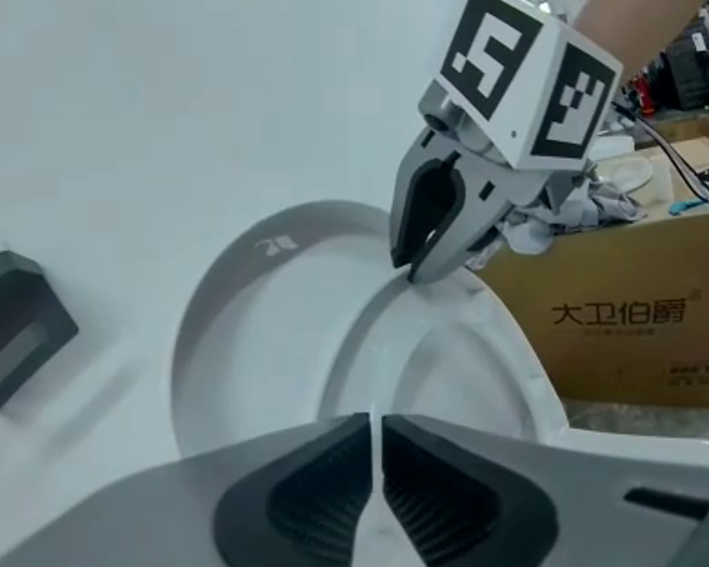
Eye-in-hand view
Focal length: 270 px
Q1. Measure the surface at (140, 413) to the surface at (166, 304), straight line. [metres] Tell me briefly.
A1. ~0.143 meters

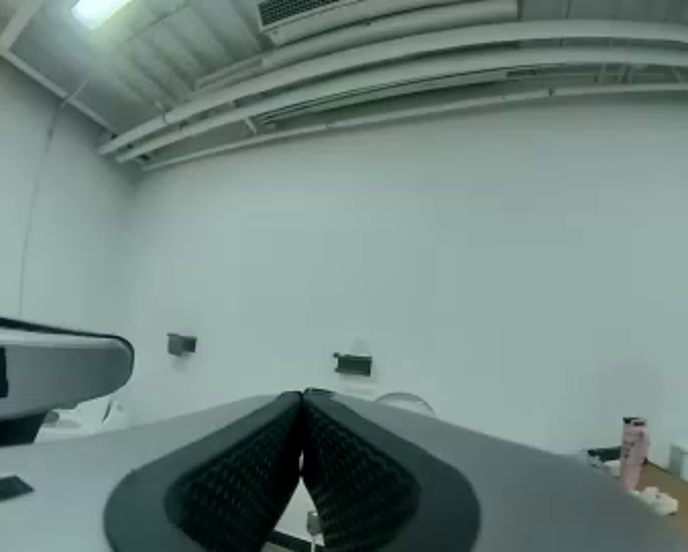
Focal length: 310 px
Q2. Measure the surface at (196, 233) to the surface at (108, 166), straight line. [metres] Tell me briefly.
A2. ~1.276 meters

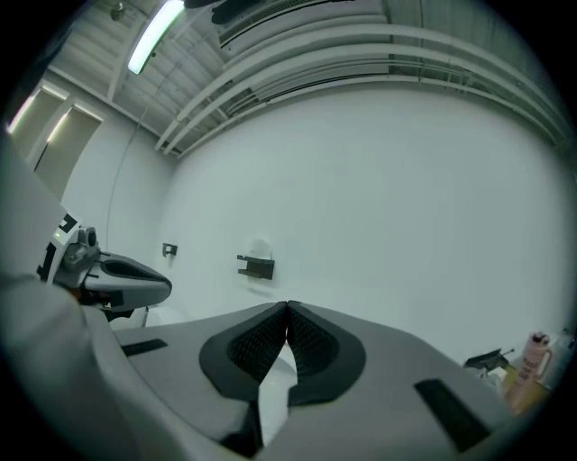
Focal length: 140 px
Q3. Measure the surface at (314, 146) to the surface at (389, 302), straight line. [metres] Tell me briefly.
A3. ~0.888 meters

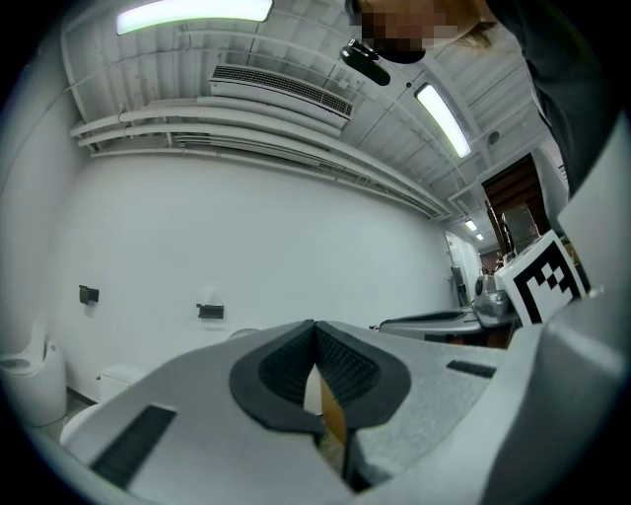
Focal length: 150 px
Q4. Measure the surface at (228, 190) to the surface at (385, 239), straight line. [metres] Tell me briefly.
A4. ~1.917 meters

